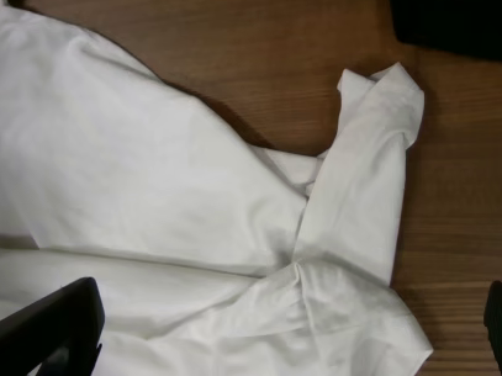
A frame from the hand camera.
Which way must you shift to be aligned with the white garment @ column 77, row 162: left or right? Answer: left
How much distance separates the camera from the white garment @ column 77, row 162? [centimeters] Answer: ~35.3 centimetres
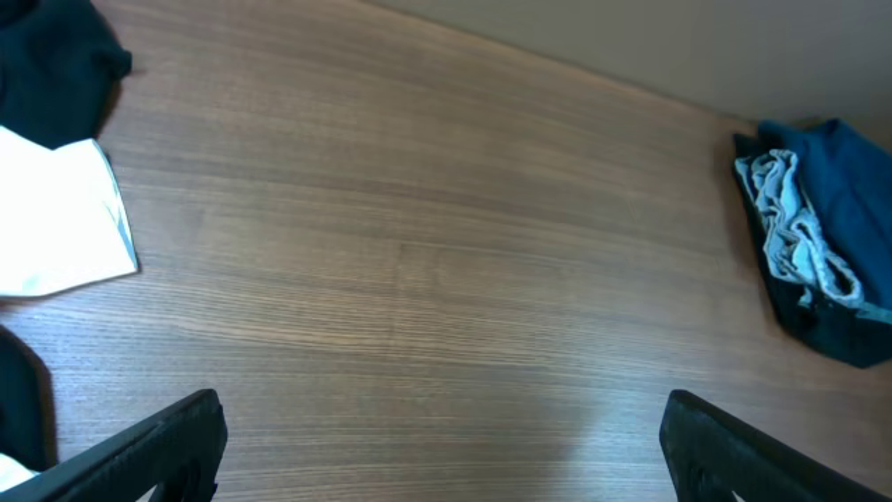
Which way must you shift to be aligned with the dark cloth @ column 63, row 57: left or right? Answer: left
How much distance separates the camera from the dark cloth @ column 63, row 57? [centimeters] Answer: ~35.1 centimetres
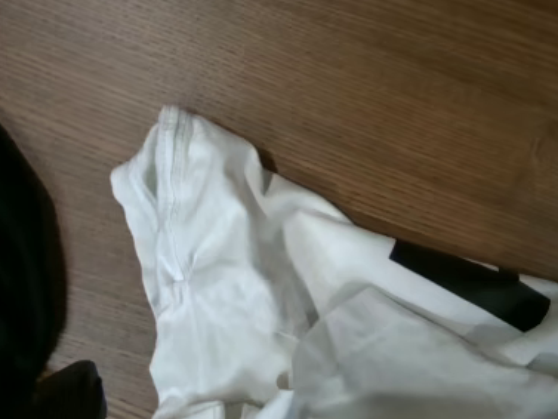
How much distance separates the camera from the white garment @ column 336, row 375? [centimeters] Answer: ~24.9 centimetres
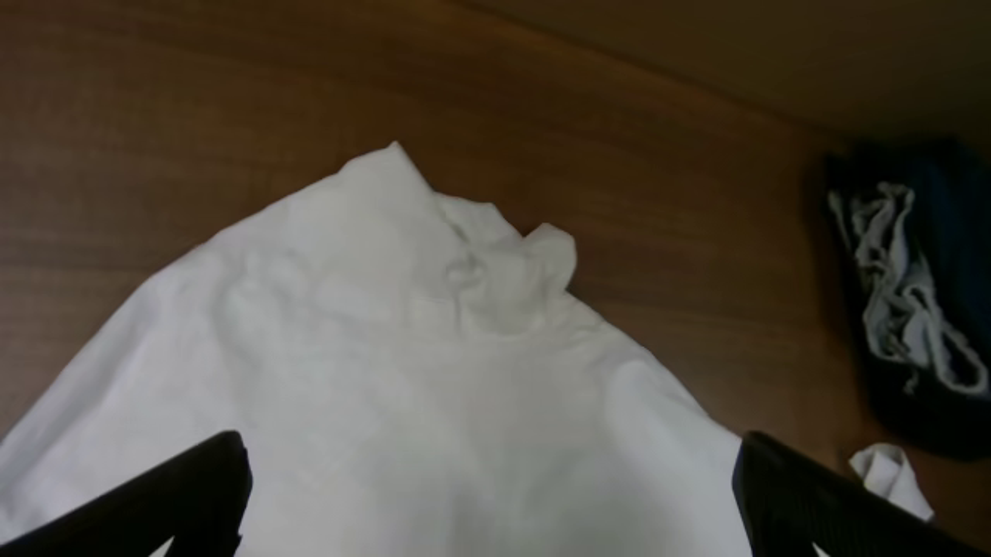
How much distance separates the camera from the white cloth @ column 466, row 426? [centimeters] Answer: ~30.8 centimetres
